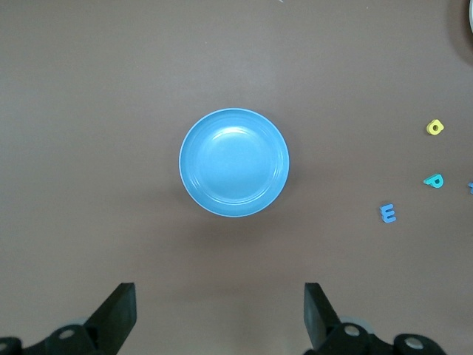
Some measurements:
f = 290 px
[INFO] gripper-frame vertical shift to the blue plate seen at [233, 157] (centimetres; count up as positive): 7.3
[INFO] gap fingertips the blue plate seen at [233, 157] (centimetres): 38.3
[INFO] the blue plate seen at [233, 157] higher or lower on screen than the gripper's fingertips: higher
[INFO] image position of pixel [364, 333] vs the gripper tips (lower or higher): lower
